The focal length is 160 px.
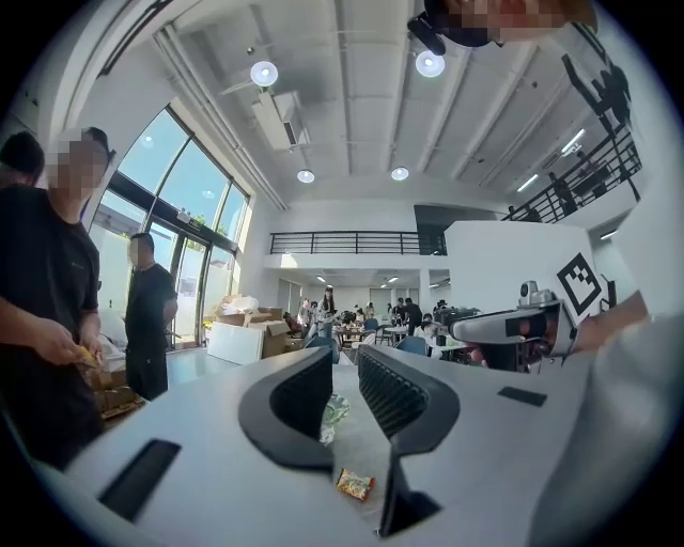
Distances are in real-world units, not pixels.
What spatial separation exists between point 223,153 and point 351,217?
12.745 ft

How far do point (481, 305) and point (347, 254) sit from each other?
12.143 ft

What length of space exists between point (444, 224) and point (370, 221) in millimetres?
2595

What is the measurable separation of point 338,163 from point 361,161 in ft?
2.497

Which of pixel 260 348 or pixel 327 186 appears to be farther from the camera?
pixel 327 186

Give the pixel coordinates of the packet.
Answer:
(353, 486)

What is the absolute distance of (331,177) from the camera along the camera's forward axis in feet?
17.040

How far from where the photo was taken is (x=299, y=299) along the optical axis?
7.514 m

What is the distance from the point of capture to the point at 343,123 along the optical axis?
10.684 ft

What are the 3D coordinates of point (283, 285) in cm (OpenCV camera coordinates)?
(-247.1, 61.6, 638.4)

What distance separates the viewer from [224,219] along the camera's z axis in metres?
3.428

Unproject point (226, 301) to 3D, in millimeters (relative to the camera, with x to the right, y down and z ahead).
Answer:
(-2663, 703, 3146)

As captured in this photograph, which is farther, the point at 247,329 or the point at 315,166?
the point at 315,166

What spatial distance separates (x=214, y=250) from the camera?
3.114 metres

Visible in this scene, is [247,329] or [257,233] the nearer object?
[247,329]

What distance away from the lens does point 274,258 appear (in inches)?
189.19

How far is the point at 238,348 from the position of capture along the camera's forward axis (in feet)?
7.863

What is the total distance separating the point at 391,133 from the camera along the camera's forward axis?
3.494 meters
